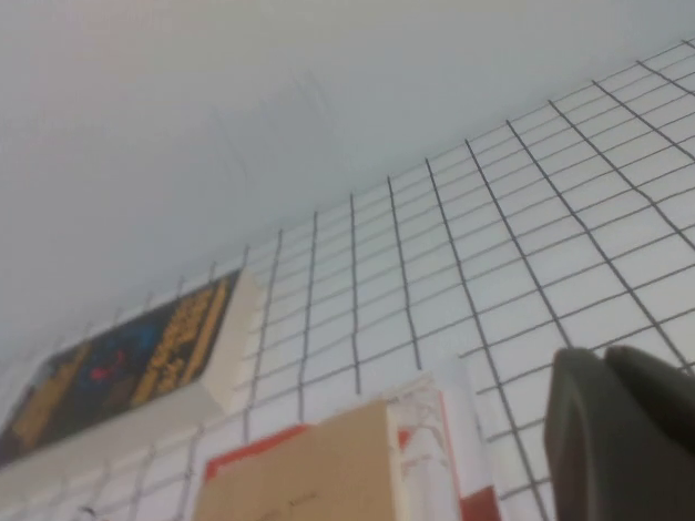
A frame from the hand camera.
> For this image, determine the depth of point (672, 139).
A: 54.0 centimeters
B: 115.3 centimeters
A: 54.0 centimeters
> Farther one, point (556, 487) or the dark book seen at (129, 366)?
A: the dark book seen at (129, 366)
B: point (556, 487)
A: the dark book seen at (129, 366)
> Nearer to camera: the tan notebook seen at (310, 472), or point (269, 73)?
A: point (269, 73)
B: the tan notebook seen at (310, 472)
B: the tan notebook seen at (310, 472)
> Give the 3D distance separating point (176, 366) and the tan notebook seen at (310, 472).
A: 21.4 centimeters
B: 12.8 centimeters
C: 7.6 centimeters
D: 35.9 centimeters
A: 21.4 centimeters
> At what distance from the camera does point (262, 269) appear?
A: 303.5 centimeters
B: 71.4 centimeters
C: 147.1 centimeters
B: 71.4 centimeters
